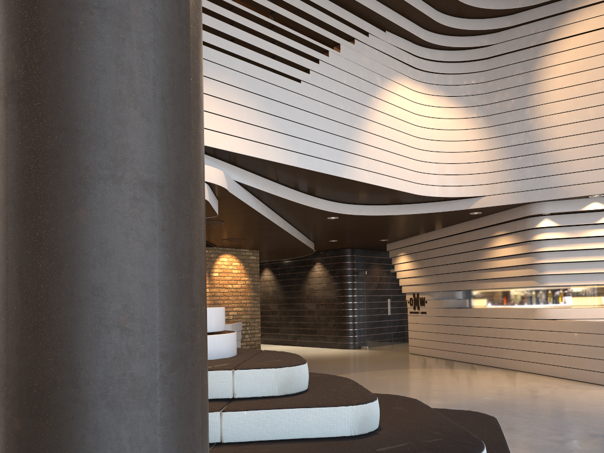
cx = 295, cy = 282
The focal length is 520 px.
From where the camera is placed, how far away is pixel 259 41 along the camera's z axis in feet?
19.2

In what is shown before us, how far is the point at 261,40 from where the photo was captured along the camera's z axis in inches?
231

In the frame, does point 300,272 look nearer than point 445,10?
No

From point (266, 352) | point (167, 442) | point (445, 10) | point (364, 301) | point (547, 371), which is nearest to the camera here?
point (167, 442)

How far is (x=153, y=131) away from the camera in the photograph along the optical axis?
880 millimetres

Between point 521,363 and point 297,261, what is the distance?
7.59 m

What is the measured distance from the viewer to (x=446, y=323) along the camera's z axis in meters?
11.0

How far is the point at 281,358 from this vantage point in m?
3.38

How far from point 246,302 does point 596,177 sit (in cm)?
734

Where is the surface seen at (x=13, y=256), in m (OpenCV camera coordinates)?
(-0.46, -0.04, 0.85)

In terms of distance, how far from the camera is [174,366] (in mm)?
892

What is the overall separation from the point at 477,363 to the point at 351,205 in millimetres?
4104

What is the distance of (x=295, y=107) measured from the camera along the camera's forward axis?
6.20 meters

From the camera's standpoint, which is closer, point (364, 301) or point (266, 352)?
point (266, 352)

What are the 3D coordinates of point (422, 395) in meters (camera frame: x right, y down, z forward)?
(1.68, 1.50, 6.92)

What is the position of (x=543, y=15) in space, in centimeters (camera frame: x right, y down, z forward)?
(365, -395, 768)

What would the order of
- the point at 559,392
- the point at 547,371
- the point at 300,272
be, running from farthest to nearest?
1. the point at 300,272
2. the point at 547,371
3. the point at 559,392

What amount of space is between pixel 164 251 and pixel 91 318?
0.53 feet

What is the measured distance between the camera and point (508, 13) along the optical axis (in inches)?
311

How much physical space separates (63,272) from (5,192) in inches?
7.3

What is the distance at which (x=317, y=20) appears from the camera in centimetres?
665

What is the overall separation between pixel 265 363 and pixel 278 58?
4328 millimetres
